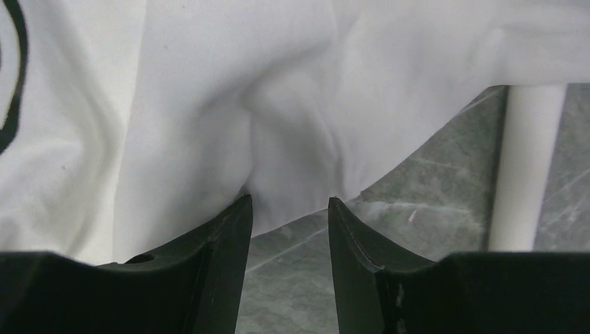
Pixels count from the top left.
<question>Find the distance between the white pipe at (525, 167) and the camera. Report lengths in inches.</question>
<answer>Roughly 7.1 in</answer>
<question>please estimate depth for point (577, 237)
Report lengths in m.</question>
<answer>Roughly 0.275 m</answer>
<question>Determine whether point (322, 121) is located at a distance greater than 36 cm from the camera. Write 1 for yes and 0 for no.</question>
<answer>0</answer>
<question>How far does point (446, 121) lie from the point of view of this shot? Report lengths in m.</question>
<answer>Roughly 0.174 m</answer>
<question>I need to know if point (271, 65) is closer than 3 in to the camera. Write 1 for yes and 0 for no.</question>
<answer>0</answer>
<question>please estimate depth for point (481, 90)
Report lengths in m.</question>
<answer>Roughly 0.172 m</answer>
